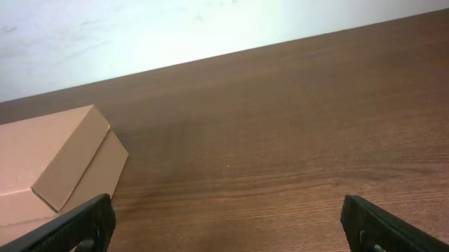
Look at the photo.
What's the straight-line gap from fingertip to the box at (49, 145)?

25.6 centimeters

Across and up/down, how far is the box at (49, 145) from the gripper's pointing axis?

left 19.8 centimeters, down 6.3 centimeters

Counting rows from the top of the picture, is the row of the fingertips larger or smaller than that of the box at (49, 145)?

larger

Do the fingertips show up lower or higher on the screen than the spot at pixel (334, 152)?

lower

